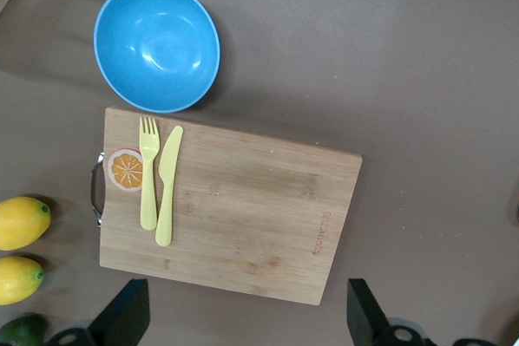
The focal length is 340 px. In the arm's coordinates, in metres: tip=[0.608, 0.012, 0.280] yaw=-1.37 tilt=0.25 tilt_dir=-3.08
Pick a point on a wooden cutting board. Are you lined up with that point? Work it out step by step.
Wooden cutting board: pixel (260, 205)
Going straight down, the gripper lands at: (269, 134)
Gap right in the picture: about -0.013 m
Gap up in the picture: about -0.094 m
Picture right, in the arm's axes = (cos(yaw), sin(yaw)) = (cos(-1.37), sin(-1.37)) = (0.199, -0.980)
Picture up, in the arm's axes = (-sin(yaw), cos(yaw)) = (0.980, 0.199)
Move = gap right * picture right + gap up * picture up = -0.013 * (0.199, -0.980) + (-0.094) * (0.980, 0.199) = (-0.095, -0.006) m
Target = tip + move = (0.608, 0.012) + (-0.095, -0.006) = (0.513, 0.006) m
Length of the move = sqrt((-0.095)^2 + (-0.006)^2) = 0.095 m
Lined up (within 0.02 m)? 0.095 >= 0.02, so no
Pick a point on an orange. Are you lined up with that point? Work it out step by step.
Orange: pixel (125, 161)
Going straight down, the gripper lands at: (269, 134)
Gap right in the picture: about -0.186 m
Gap up in the picture: about -0.032 m
Picture right, in the arm's axes = (cos(yaw), sin(yaw)) = (cos(-1.37), sin(-1.37)) = (0.199, -0.980)
Picture up, in the arm's axes = (-sin(yaw), cos(yaw)) = (0.980, 0.199)
Move = gap right * picture right + gap up * picture up = -0.186 * (0.199, -0.980) + (-0.032) * (0.980, 0.199) = (-0.068, 0.176) m
Target = tip + move = (0.608, 0.012) + (-0.068, 0.176) = (0.540, 0.188) m
Length of the move = sqrt((-0.068)^2 + 0.176^2) = 0.189 m
Lined up (within 0.02 m)? 0.189 >= 0.02, so no
